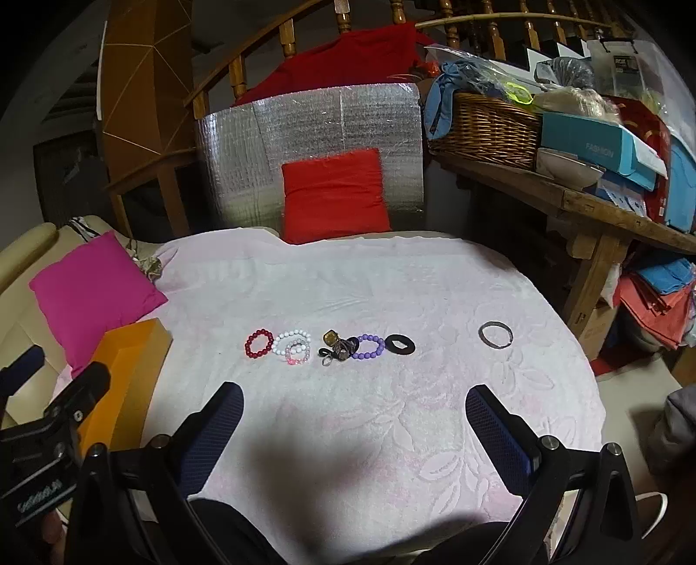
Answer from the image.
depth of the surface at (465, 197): 1108 mm
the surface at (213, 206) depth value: 1126 mm
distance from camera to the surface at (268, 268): 716 mm
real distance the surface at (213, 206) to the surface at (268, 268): 723 mm
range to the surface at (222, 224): 1191 mm
